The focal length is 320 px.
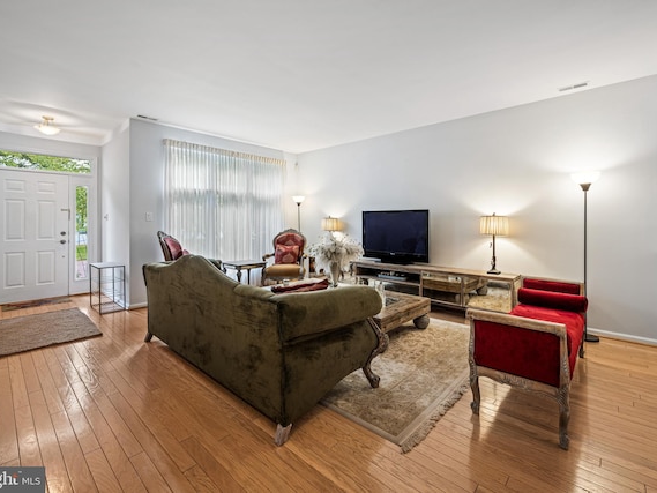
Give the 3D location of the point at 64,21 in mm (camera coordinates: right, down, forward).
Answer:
(-1919, -1637, 2402)

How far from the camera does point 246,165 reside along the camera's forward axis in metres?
5.84

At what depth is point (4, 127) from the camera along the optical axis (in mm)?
4794

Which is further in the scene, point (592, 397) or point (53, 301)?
point (53, 301)

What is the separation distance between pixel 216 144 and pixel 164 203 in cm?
134

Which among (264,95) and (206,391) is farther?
(264,95)

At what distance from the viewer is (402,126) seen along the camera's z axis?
485 centimetres

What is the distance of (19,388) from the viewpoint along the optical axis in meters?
2.45

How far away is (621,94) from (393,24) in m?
2.67

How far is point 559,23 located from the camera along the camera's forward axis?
7.65 feet

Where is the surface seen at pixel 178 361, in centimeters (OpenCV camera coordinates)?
(-132, 102, 290)

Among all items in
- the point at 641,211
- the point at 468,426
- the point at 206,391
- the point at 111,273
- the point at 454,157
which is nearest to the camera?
the point at 468,426

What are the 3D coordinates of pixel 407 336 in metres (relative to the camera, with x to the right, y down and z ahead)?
(0.84, 0.96, 3.45)

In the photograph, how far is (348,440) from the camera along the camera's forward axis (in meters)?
1.83

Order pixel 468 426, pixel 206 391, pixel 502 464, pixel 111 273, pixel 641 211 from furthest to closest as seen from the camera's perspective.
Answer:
1. pixel 111 273
2. pixel 641 211
3. pixel 206 391
4. pixel 468 426
5. pixel 502 464

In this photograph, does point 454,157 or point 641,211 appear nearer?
point 641,211

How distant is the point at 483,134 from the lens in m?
4.24

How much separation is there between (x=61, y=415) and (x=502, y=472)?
8.59 feet

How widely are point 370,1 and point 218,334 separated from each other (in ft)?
8.06

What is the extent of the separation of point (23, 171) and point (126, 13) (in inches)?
167

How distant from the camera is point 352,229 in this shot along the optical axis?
5816mm

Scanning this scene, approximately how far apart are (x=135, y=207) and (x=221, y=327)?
3238 mm

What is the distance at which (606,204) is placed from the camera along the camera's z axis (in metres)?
3.38
